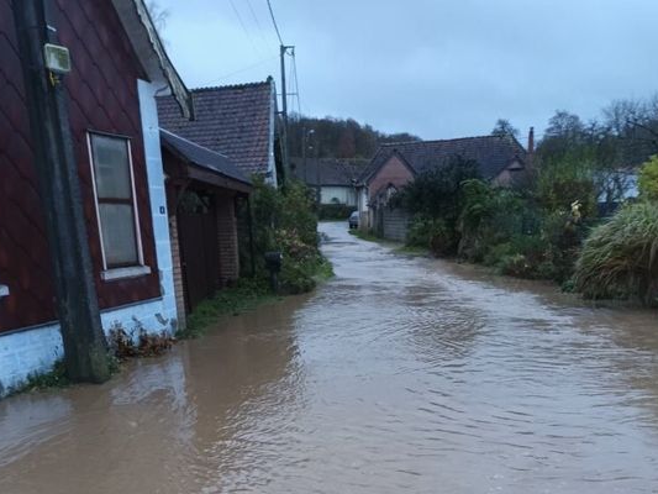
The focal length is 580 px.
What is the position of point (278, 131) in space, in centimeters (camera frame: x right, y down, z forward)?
(-210, -478, 2402)

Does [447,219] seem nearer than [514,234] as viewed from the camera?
No

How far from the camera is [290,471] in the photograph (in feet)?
12.9

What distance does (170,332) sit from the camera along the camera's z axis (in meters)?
8.21

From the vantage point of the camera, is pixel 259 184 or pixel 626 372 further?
pixel 259 184

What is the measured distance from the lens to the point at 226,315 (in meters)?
10.5

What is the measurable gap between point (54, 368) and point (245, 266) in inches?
314

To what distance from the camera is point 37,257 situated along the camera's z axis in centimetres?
608

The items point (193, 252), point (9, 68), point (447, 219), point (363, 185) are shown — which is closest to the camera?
point (9, 68)

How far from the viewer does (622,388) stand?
5538 millimetres

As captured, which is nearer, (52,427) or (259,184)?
(52,427)

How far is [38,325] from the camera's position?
606 centimetres

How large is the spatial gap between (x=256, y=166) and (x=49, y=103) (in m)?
11.5

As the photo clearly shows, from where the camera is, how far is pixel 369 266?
772 inches

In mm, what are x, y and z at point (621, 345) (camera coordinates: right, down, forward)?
(3720, 1247, 7359)

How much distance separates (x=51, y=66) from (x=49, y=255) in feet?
6.27

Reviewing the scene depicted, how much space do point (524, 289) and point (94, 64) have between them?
398 inches

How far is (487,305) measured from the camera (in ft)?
35.9

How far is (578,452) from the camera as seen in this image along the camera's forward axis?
13.4 feet

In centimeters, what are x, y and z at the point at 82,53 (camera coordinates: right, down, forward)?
(-292, -229, 687)

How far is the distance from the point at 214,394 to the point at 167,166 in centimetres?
420

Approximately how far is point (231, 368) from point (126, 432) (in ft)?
6.95

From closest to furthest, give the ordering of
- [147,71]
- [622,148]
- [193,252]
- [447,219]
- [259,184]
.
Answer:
1. [147,71]
2. [193,252]
3. [259,184]
4. [447,219]
5. [622,148]
